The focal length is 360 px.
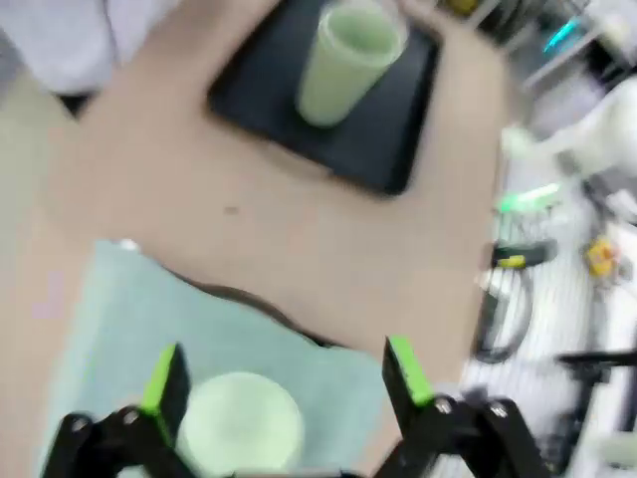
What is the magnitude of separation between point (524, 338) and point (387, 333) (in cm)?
42.1

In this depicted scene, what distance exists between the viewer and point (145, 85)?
1.376 ft

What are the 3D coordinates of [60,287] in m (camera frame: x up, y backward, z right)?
(-0.047, -0.345, -0.289)

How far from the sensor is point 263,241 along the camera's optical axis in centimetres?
41.7

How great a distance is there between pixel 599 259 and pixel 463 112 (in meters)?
0.565

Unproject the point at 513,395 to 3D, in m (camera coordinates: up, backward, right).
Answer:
(-0.305, -0.617, 0.414)

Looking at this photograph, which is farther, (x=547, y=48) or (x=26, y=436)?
(x=547, y=48)

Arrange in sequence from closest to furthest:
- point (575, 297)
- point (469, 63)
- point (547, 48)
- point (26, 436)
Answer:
point (26, 436) < point (469, 63) < point (575, 297) < point (547, 48)

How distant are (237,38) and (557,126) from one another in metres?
2.138

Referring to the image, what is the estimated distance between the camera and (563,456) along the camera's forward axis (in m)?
0.561

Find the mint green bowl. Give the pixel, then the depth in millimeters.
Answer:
(241, 433), 315 millimeters

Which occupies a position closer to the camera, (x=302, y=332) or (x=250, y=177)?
(x=302, y=332)

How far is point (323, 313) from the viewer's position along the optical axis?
0.417 m

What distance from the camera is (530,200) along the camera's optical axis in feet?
2.288

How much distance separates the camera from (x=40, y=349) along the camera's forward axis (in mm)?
324

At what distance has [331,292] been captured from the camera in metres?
0.425

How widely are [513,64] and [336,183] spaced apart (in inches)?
95.14

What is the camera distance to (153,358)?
13.87 inches
